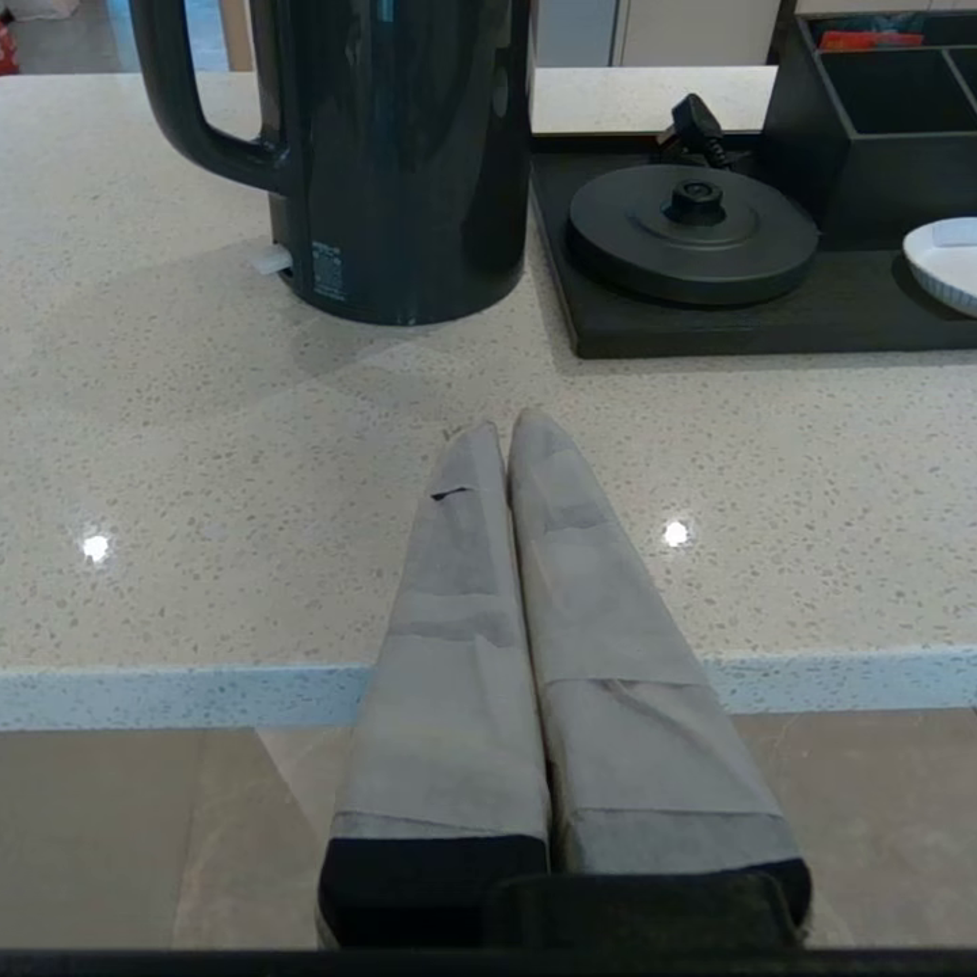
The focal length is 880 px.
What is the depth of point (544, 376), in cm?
43.3
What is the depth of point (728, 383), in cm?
42.9
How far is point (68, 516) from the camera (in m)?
0.364
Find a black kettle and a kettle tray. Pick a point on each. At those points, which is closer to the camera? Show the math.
Black kettle: at (395, 151), depth ≈ 40.5 cm
Kettle tray: at (856, 305), depth ≈ 47.3 cm
Compare the depths: 40.5 < 47.3
Closer: black kettle
